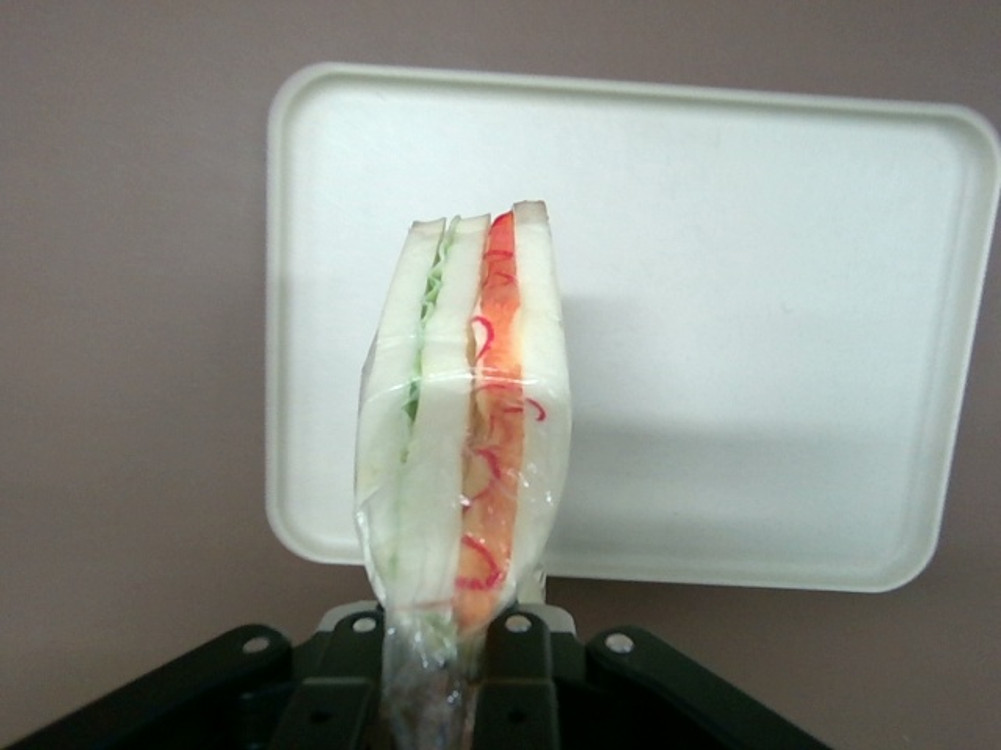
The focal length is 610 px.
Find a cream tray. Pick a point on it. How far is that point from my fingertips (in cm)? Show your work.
Where the fingertips would meet: at (459, 577), depth ≈ 16.3 cm
Cream tray: at (753, 311), depth ≈ 32.7 cm
Forward = object depth - fingertip depth = 32.7 - 16.3 = 16.4 cm
Right of the fingertips ≈ 14.6 cm
Down from the fingertips ≈ -9.1 cm
Total distance = sqrt(forward^2 + right^2 + down^2) = sqrt(16.4^2 + 14.6^2 + (-9.1)^2) = 23.8 cm
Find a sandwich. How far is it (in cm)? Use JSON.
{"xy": [465, 421], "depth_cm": 13.0}
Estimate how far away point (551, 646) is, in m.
0.112
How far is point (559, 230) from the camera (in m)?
0.322
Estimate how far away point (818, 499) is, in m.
0.344
